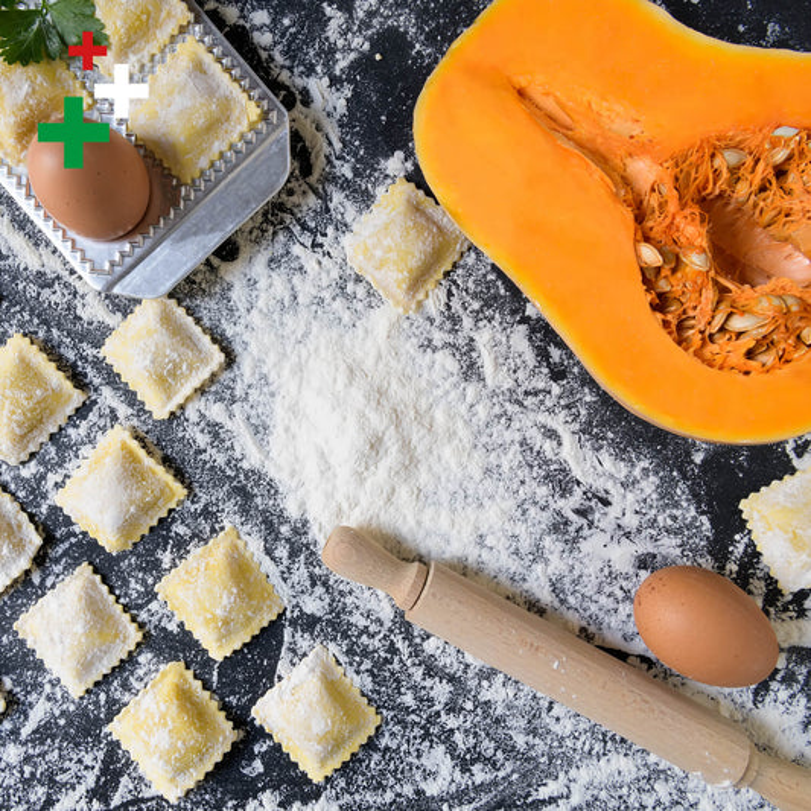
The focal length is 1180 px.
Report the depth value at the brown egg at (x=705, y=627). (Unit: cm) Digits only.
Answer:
44.0
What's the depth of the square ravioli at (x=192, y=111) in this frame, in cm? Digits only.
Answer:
45.5
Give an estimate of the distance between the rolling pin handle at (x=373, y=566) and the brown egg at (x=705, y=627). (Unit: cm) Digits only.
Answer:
12.6
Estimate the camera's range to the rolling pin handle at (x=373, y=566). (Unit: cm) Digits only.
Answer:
45.2
